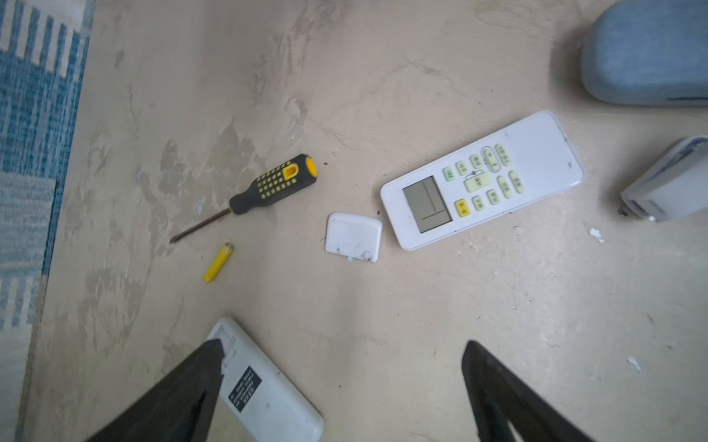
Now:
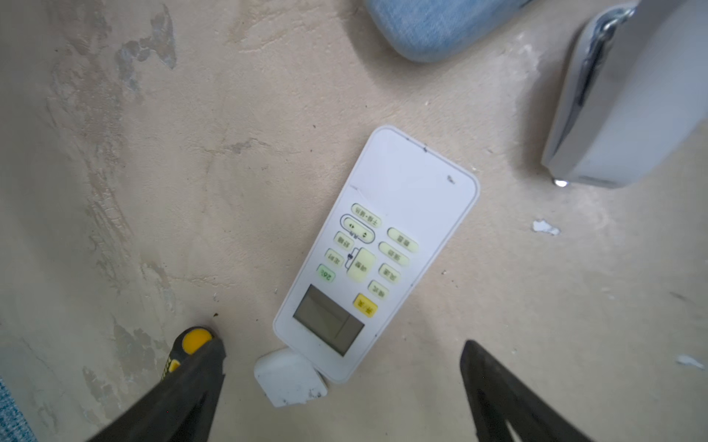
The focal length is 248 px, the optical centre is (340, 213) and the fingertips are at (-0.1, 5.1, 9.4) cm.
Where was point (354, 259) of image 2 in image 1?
[475, 176]
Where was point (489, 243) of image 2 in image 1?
[556, 225]
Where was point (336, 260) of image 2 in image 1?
[463, 170]
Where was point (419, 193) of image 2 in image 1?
[546, 161]
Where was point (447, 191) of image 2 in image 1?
[563, 170]
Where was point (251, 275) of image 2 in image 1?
[375, 153]
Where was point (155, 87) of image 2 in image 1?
out of view
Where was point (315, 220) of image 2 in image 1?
[451, 144]
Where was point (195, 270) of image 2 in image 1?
[333, 126]
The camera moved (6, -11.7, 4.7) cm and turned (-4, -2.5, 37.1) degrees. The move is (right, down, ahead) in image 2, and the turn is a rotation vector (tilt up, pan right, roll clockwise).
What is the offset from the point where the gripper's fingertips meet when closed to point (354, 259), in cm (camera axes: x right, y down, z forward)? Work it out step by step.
Match in image 1: (475, 176)
Lens distortion: small
Corrected for the turn = (475, 176) rotated by (4, 2.5, -37.1) degrees = (434, 77)
Shift in y = 77 − 259 = -182 px
Pixels from centre = 77 − 213 = -136 px
Depth = (focal length × move down − pixels from centre × move ahead) ÷ shift = (248 × (-11.7) − (-136) × 4.7) ÷ (-182) = (-2901.6 − (-639.2)) ÷ (-182) = -2262.4 ÷ (-182) = 12.4 cm
Right of the camera = (x − centre x) × depth ÷ focal length = (354 − 340) × 12.4 ÷ 248 = 0.7 cm
Down from the camera = (y − centre y) × depth ÷ focal length = (259 − 213) × 12.4 ÷ 248 = 2.3 cm
Offset = (right, down, depth) − fingertips = (0.7, 2.3, 12.4) − (-0.1, 5.1, 9.4) = (0.8, -2.8, 3.0) cm
Between the fingers? no
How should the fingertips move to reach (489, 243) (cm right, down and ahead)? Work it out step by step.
Match in image 1: (556, 225)
Lens distortion: small
Corrected for the turn = (556, 225) rotated by (4, 2.5, -37.1) degrees = (535, 65)
Shift in y = 65 − 243 = -178 px
Pixels from centre = 65 − 213 = -148 px
Depth = (focal length × move down − pixels from centre × move ahead) ÷ shift = (248 × (-11.7) − (-148) × 4.7) ÷ (-178) = (-2901.6 − (-695.6)) ÷ (-178) = -2206 ÷ (-178) = 12.4 cm
Right of the camera = (x − centre x) × depth ÷ focal length = (489 − 340) × 12.4 ÷ 248 = 7.5 cm
Down from the camera = (y − centre y) × depth ÷ focal length = (243 − 213) × 12.4 ÷ 248 = 1.5 cm
Offset = (right, down, depth) − fingertips = (7.5, 1.5, 12.4) − (-0.1, 5.1, 9.4) = (7.6, -3.6, 3.0) cm
Between the fingers? no
